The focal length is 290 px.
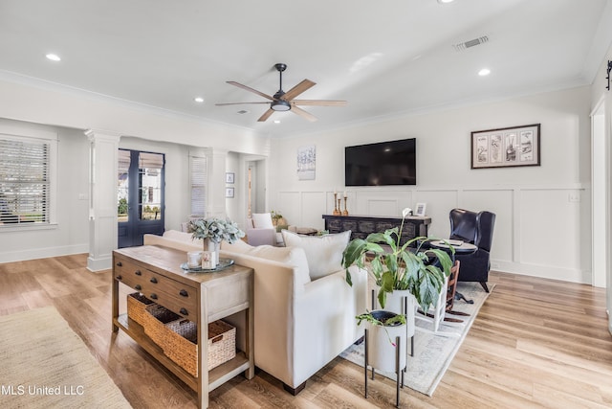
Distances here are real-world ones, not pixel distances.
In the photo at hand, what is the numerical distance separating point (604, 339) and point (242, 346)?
2.93m

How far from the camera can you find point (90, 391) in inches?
69.2

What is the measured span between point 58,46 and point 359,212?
512 cm

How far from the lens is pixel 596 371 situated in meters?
1.98

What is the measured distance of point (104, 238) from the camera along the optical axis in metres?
4.71

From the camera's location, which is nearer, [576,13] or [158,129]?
[576,13]

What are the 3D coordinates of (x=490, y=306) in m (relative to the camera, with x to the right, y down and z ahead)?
(1.98, 1.09, 3.14)

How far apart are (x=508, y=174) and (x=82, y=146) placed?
7.69 meters

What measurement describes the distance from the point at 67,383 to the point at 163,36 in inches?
118

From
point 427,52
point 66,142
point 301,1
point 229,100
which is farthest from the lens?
point 66,142

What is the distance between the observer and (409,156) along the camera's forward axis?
5316mm

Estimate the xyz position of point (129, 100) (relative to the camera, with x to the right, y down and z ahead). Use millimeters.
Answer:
(-2887, -1705, 4789)

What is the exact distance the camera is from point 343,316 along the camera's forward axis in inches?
82.9

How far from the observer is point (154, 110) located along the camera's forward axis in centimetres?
520

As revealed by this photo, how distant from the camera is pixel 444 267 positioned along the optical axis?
194 centimetres

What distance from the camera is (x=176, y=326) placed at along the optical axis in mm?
2047

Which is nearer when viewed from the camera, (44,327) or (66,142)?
(44,327)

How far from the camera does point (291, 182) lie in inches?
289

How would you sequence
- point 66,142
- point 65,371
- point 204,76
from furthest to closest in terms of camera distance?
point 66,142 → point 204,76 → point 65,371

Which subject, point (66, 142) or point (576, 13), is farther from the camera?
point (66, 142)

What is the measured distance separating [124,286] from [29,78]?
3.06 m

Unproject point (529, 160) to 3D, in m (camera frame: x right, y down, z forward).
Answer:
(3.26, -0.64, 4.28)

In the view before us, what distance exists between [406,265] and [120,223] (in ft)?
20.4
